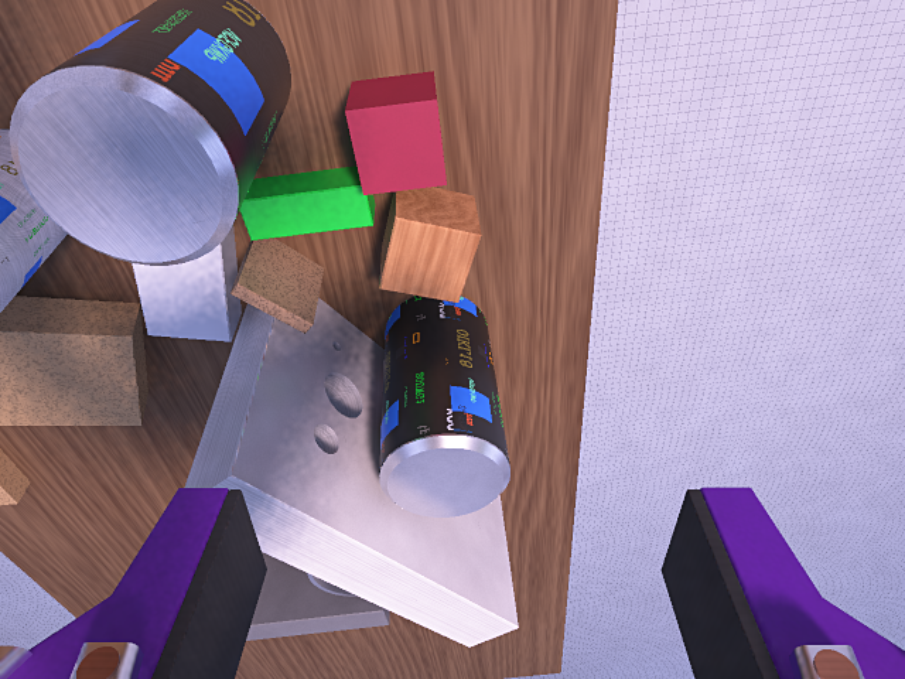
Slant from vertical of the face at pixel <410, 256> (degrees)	90
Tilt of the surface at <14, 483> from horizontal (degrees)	90
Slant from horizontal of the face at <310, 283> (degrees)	90
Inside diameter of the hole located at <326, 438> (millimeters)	17
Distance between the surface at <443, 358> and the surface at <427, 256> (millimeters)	55
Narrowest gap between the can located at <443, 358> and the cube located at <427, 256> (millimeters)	21
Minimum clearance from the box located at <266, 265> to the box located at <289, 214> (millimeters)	6
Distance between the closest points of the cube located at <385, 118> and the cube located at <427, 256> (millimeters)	12
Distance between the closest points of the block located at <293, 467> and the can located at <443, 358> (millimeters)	5
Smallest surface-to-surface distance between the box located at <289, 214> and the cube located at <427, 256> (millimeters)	8
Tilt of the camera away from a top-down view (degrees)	41
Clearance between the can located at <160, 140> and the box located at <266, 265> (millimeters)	53
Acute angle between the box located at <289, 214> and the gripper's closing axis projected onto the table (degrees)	5
